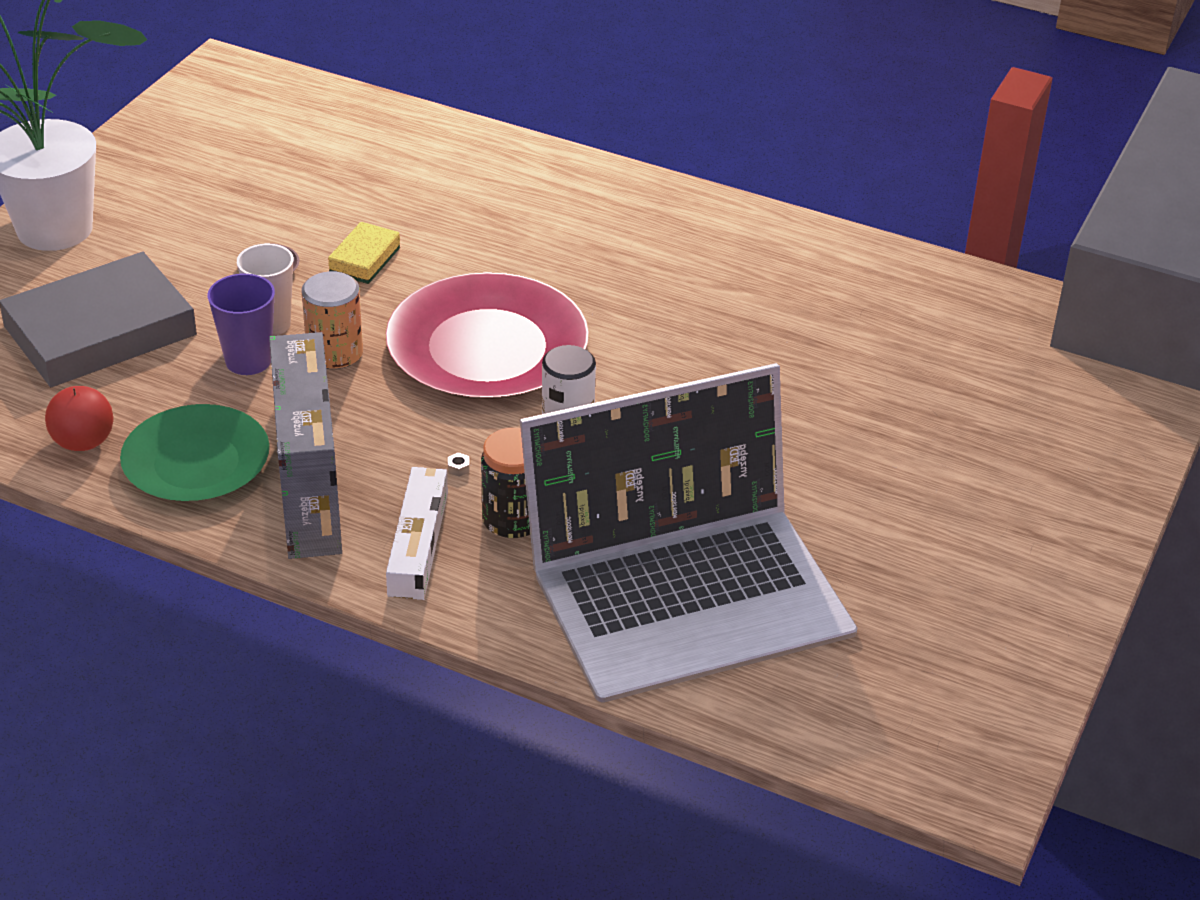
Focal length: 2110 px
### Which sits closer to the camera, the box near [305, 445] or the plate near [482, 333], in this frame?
In the comparison between the box near [305, 445] and the plate near [482, 333], the closer to the camera is the box.

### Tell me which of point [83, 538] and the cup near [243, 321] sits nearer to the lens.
Of the two, point [83, 538] and the cup near [243, 321], the one nearest the camera is the cup near [243, 321].

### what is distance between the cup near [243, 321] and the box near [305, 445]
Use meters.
The distance of the cup near [243, 321] from the box near [305, 445] is about 0.34 meters.

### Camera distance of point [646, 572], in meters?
Point [646, 572] sits 2.47 meters from the camera.

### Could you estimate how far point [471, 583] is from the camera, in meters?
Looking through the camera, point [471, 583] is about 2.46 meters away.

